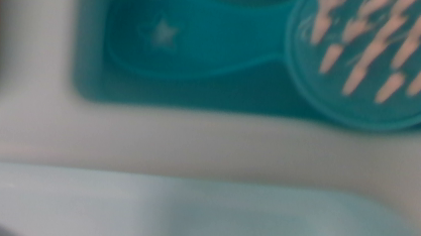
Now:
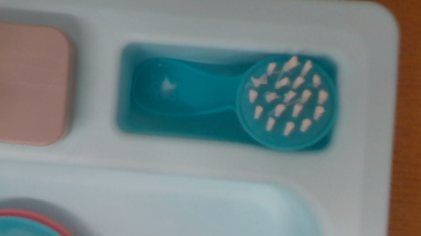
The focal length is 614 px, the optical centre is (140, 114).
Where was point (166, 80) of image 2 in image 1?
[162, 21]
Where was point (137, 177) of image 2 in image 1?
[119, 178]
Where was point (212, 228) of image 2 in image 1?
out of view
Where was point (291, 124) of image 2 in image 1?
[394, 79]
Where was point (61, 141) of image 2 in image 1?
out of view
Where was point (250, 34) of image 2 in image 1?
out of view
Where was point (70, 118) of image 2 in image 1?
out of view
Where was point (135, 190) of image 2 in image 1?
[116, 198]
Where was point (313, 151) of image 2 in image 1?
out of view
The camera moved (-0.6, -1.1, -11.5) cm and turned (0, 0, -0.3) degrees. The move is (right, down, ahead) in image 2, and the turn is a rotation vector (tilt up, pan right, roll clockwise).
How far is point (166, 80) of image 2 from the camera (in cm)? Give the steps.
In image 1: (162, 21)
Lens distortion: small
Corrected for the turn = (162, 21) rotated by (0, 0, 0.3) degrees = (162, 21)
Disparity in y = 21 - 80 = -59 px
Pixels from centre = 21 - 114 = -93 px
Depth = (focal length × move down - pixels from centre × move ahead) / disparity = (614 × (-1.1) - (-93) × (-11.5)) / (-59) = (-675.4 - 1069.5) / (-59) = -1744.9 / (-59) = 29.6 cm
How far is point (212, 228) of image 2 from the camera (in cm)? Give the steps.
In image 1: out of view, so can't triangulate
Depth by eye ≈ 32.5 cm
